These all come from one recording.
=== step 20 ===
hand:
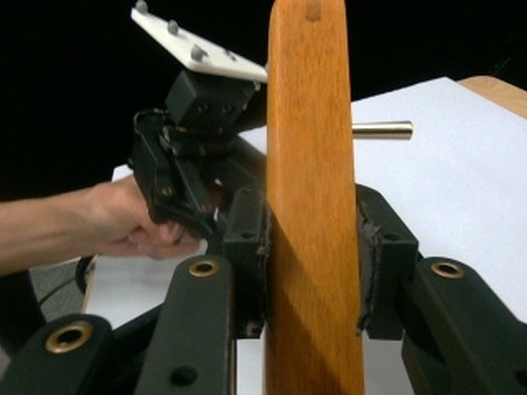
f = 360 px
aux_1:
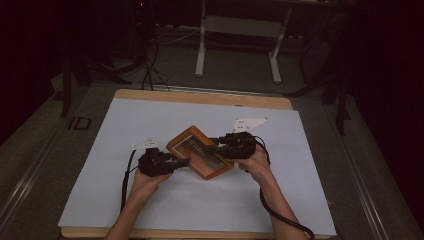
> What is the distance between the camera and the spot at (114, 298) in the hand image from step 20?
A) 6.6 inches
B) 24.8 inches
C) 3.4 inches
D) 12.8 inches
D
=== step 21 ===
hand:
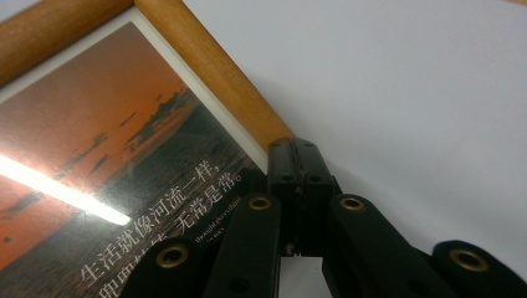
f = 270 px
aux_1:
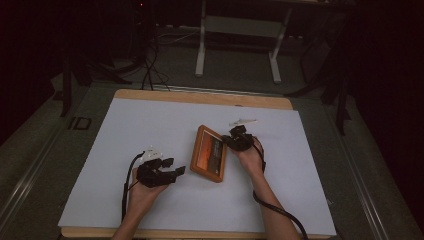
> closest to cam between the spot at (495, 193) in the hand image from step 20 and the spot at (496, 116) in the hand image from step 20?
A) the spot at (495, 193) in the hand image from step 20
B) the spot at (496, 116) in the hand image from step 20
A
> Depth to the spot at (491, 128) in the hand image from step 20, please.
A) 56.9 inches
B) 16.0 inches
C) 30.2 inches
B
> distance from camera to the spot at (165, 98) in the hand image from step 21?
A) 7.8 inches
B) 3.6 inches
B
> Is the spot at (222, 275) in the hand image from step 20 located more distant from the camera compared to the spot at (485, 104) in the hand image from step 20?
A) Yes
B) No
B
